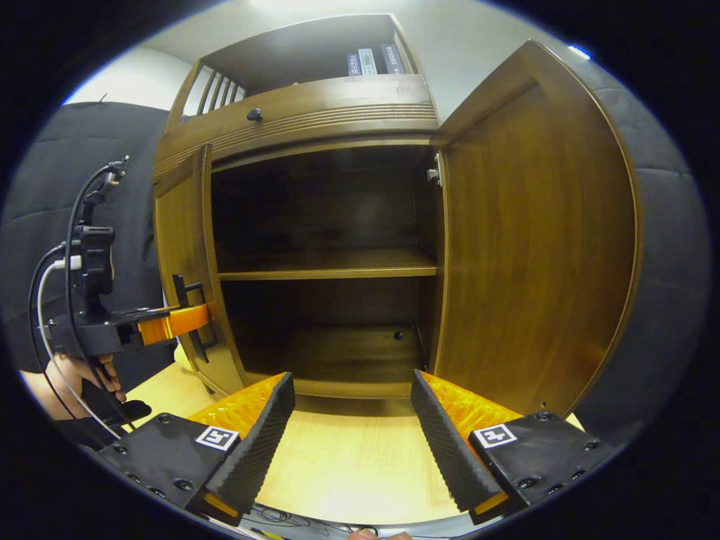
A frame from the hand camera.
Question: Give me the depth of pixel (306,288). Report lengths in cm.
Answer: 70.8 cm.

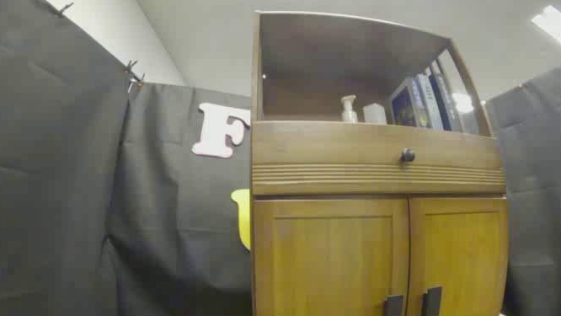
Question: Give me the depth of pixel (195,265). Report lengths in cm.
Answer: 85.8 cm.

